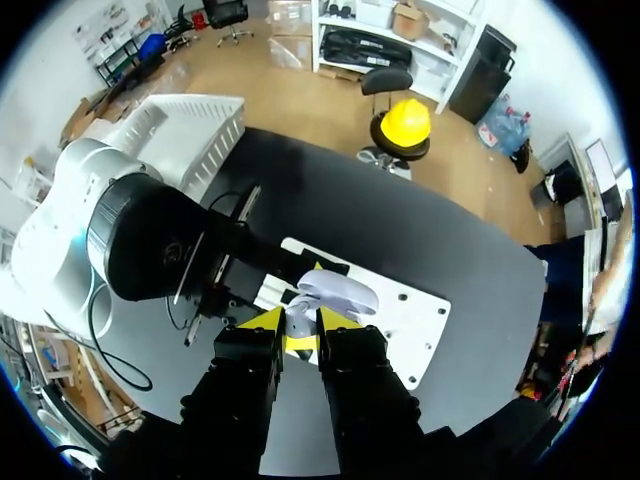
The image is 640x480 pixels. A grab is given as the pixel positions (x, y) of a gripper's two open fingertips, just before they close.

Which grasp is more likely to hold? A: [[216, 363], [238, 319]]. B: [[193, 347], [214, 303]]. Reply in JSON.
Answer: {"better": "B", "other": "slips"}

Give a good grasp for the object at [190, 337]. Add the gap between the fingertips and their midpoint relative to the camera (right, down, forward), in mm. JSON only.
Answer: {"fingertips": [[199, 362], [216, 291]], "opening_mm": 69, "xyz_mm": [-86, 81, 151]}

